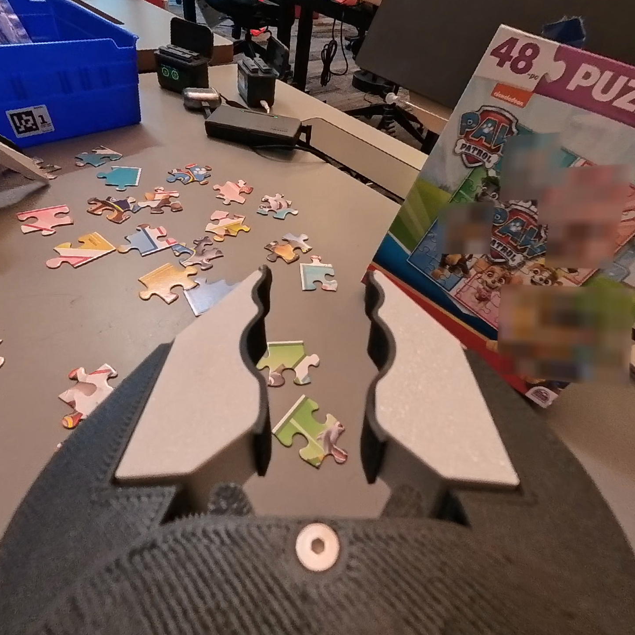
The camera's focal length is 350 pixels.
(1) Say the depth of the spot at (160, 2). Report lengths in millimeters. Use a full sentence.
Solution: The estimated depth of the spot at (160, 2) from the camera is 3053 mm.
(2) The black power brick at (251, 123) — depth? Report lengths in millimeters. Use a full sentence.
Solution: Seen from the camera, the black power brick at (251, 123) lies at a depth of 490 mm.
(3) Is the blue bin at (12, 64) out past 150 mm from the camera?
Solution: Yes.
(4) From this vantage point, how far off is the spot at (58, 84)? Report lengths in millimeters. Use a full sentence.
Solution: The range from the camera to the spot at (58, 84) is 389 mm.
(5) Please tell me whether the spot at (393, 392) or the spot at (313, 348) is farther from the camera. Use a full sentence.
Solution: Seen from the camera, of the spot at (393, 392) and the spot at (313, 348) the further one is the spot at (313, 348).
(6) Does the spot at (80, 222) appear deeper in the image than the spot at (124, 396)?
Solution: Yes.
